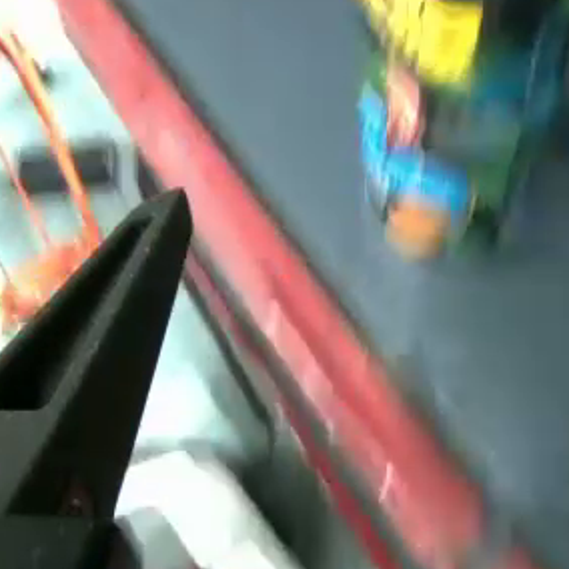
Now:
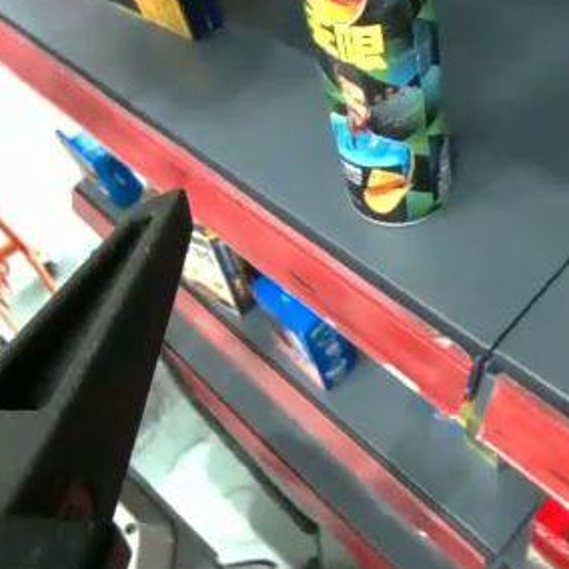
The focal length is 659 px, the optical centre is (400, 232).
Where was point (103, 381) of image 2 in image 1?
on the gripper
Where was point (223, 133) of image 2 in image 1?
[216, 40]
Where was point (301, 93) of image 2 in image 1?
[335, 3]
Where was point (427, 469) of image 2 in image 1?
hidden
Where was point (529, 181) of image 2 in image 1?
out of view
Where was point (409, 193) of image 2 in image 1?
[455, 227]
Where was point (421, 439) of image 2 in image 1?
hidden
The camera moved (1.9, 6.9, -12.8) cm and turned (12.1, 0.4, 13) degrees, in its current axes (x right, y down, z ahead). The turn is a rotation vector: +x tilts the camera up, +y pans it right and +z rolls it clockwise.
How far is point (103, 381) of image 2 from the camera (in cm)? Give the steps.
Same point in image 1: it moves with the camera, so can't triangulate
Depth by eye ≈ 8.4 cm
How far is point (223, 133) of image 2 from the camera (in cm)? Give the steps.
Same point in image 1: (216, 40)
Lens distortion: small
Corrected for the turn = (216, 40) rotated by (-12.1, -0.4, -13) degrees = (195, 228)
Shift in y = 228 − 133 = 95 px
Pixels from centre = 228 − 232 = -4 px
Depth = (focal length × move down − pixels from centre × move ahead) / shift = (659 × 6.9 − (-4) × (-12.8)) / 95 = (4547.1 − 51.2) / 95 = 4495.9 / 95 = 47.3 cm
